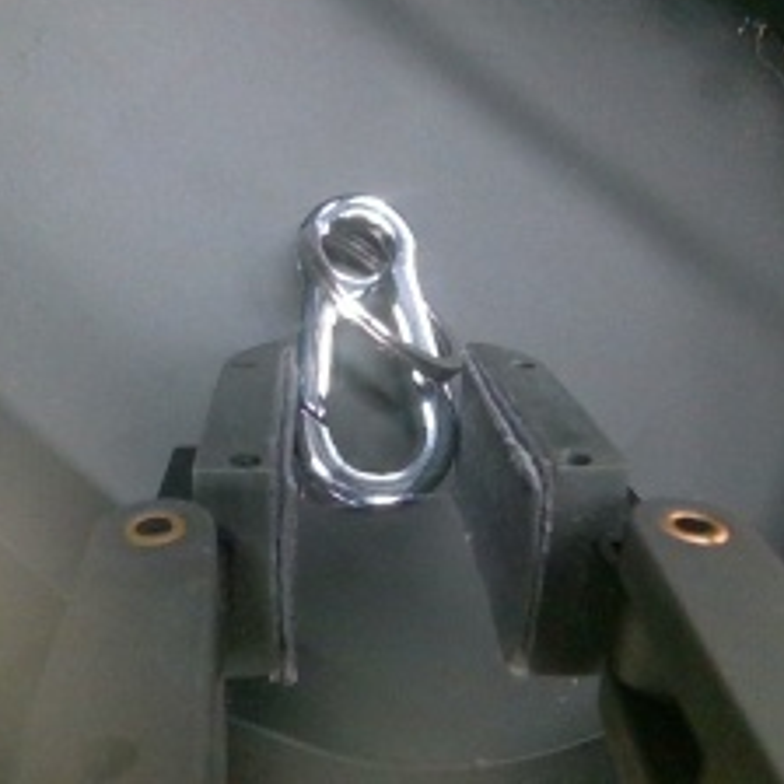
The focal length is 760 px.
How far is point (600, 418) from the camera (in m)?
0.126
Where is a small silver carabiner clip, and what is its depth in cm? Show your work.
Position in the image: (355, 229)
Endpoints: (299, 351), (460, 351)
Span in pixels = 460 - 299 = 161 px
Real span: about 2.2 cm
Distance = focal length * real span / span in pixels = 760 * 2.2 / 161 = 10.4 cm
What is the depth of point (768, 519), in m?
0.128
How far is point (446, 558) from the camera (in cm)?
12.5
